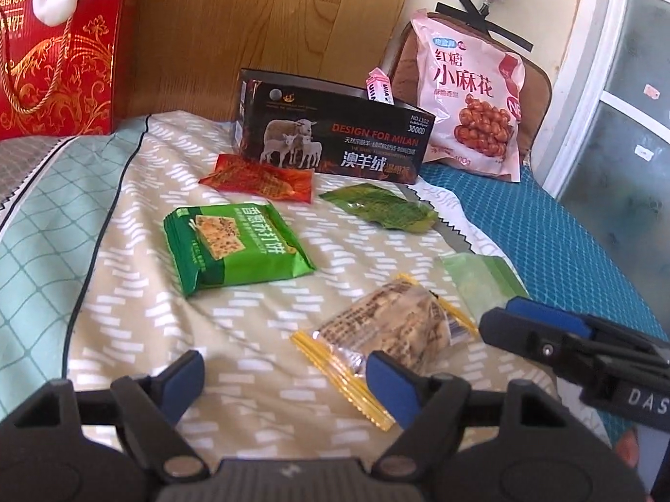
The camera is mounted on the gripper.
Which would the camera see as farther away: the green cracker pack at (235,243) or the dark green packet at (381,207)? the dark green packet
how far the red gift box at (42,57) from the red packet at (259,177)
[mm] 292 mm
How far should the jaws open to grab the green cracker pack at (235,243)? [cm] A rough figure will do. 7 cm
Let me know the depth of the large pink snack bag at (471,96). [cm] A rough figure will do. 42 cm
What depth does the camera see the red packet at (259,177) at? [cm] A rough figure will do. 29 cm
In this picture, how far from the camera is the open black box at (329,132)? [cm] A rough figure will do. 33 cm
